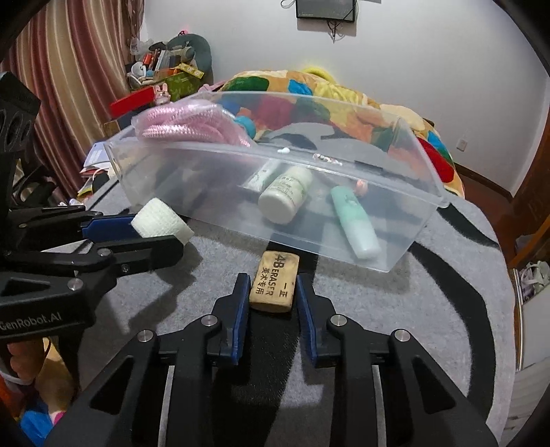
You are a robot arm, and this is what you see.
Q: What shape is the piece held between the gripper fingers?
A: small rectangular block
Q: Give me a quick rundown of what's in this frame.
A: A black gripper is closed on a small tan block in front of a clear plastic bin holding bottles and other items, with a colorful pile of stuff behind it.
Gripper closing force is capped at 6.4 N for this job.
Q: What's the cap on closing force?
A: 6.4 N
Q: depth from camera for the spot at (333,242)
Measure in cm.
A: Close to 13.1 cm.
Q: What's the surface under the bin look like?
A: grey with black stripes
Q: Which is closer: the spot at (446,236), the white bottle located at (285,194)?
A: The white bottle located at (285,194) is closest.
